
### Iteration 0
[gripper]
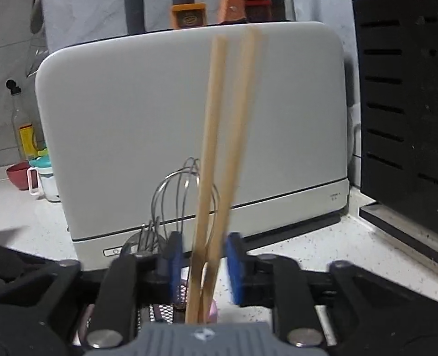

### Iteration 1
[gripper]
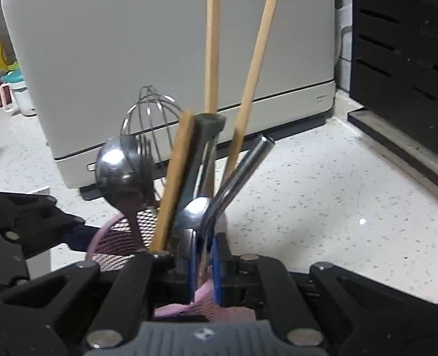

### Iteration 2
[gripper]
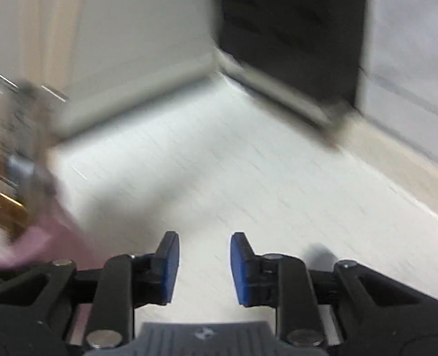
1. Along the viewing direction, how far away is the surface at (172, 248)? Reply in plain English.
Its depth is about 12.2cm.
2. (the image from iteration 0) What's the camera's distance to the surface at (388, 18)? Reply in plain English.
The depth is 27.2cm.
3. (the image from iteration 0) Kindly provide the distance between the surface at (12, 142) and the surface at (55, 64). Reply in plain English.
I'd say 72.2cm.
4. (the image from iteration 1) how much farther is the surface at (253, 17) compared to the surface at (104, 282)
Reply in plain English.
Depth difference is 25.6cm.
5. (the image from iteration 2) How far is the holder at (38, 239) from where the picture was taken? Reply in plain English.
That's 17.4cm.
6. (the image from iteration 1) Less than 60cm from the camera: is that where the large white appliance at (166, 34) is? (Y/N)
Y
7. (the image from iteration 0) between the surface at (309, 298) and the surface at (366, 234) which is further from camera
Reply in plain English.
The surface at (366, 234) is the farther one.
